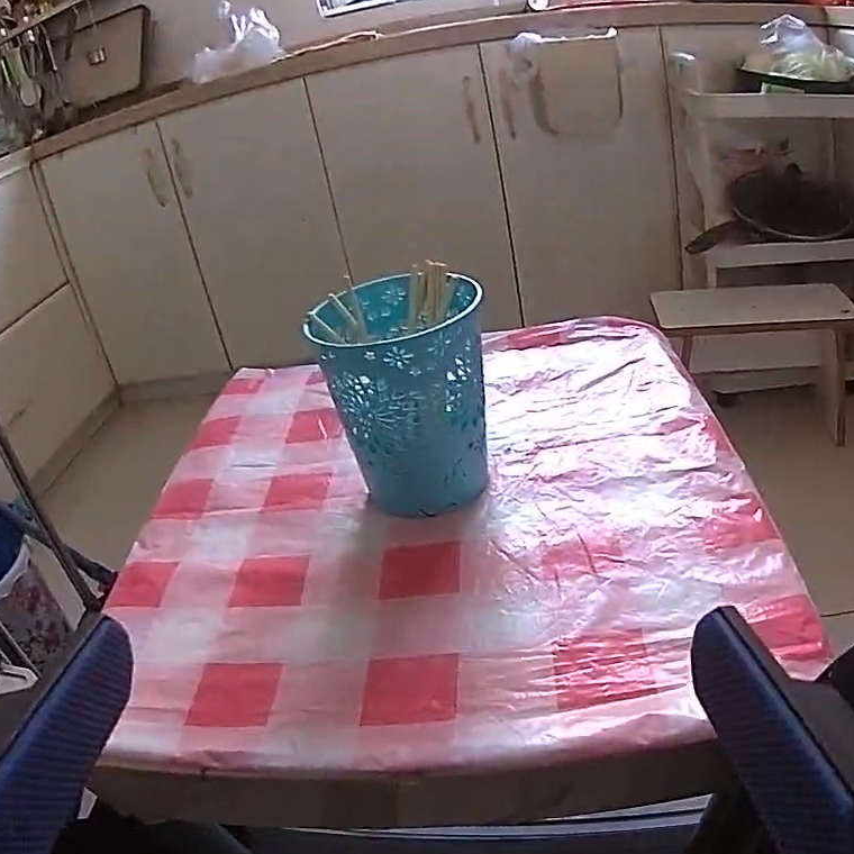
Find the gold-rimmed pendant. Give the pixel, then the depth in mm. Not in this picture
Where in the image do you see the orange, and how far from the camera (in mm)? Not in frame
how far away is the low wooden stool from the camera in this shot ~1070 millimetres
